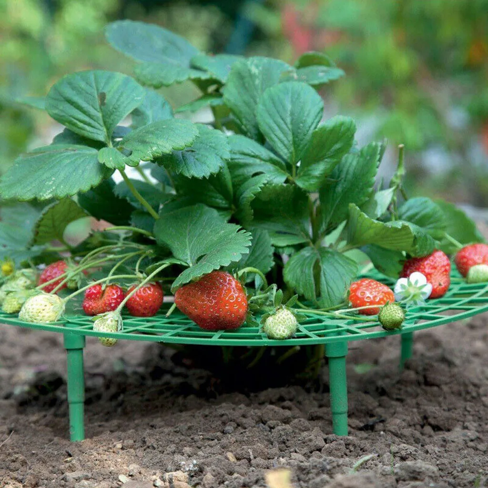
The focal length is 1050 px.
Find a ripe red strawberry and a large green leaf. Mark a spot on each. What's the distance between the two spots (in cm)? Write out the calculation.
Ripe red strawberry: at (214, 301), depth ≈ 59.4 cm
Large green leaf: at (154, 51), depth ≈ 74.6 cm
Difference across the image ≈ 17.6 cm
Depth difference = 74.6 − 59.4 = 15.2 cm
Straight-line distance = √(difference across the image² + depth difference²) = √(17.6² + 15.2²) = 23.3 cm
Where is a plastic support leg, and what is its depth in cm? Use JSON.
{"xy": [76, 384], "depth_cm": 63.0}
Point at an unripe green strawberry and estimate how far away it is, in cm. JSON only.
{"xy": [42, 309], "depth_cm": 61.6}
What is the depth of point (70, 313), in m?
0.641
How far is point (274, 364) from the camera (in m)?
0.706
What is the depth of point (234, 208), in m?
0.666
